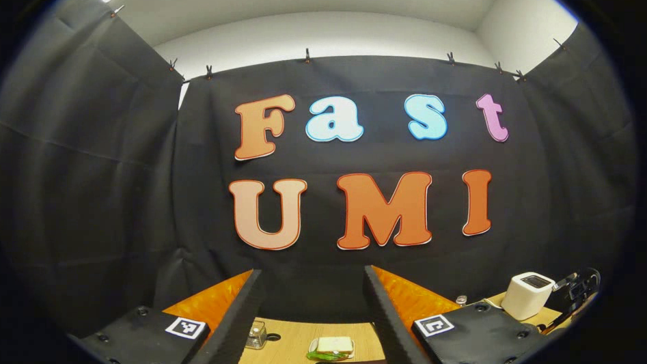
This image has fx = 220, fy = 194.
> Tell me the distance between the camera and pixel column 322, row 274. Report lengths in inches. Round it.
27
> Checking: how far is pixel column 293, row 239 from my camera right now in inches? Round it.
27
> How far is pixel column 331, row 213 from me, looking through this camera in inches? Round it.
27
